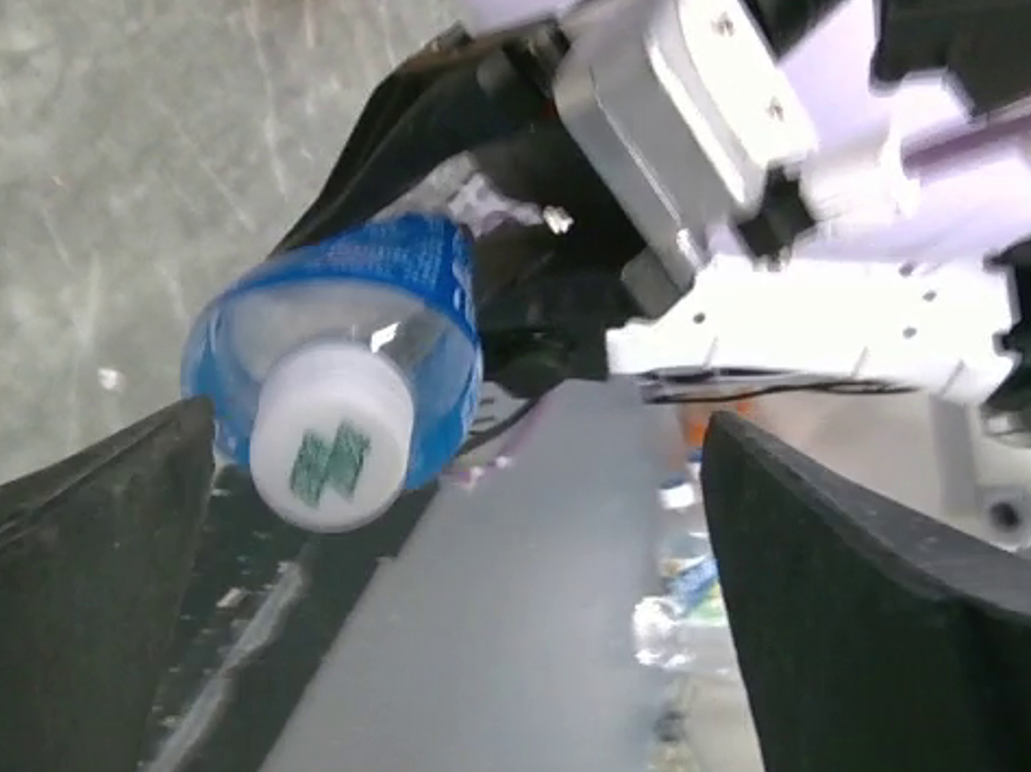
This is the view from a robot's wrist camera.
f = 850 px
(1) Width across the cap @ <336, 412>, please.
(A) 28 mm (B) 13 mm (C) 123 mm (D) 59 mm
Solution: A
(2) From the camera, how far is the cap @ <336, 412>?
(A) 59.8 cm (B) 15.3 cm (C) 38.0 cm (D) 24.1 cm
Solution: B
